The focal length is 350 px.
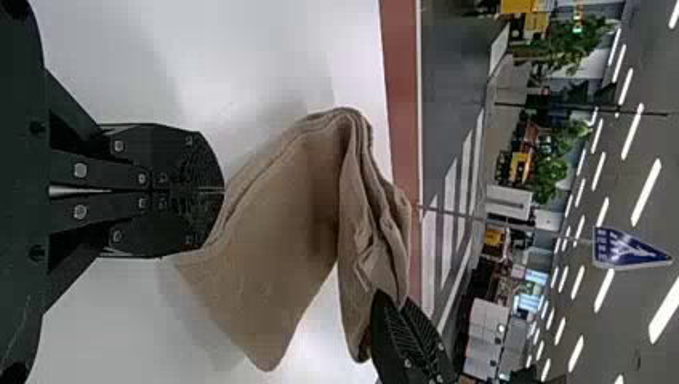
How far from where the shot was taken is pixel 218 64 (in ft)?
0.848

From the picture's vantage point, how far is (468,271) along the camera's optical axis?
788.7cm

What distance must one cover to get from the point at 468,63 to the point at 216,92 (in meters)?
5.036

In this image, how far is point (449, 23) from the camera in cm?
366.9

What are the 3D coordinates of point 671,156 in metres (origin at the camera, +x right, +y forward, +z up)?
(4.767, 4.935, 0.496)

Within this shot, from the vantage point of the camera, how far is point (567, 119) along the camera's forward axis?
38.173ft

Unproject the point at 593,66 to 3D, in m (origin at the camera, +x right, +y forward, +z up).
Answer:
(7.826, 10.591, 3.837)

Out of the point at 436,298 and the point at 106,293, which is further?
the point at 436,298

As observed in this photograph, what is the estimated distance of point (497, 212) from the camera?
7.368 m

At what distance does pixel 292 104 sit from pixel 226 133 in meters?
0.084

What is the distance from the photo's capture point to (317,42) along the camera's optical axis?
13.91 inches

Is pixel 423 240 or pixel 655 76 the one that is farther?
pixel 655 76

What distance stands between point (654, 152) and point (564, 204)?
702.6 cm

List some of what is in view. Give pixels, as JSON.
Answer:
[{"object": "towel", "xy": [273, 240]}]

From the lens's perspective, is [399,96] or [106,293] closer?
[106,293]

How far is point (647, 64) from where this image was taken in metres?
7.170

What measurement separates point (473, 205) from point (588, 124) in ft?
25.769

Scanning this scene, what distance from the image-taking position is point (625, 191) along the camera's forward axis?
6.623m
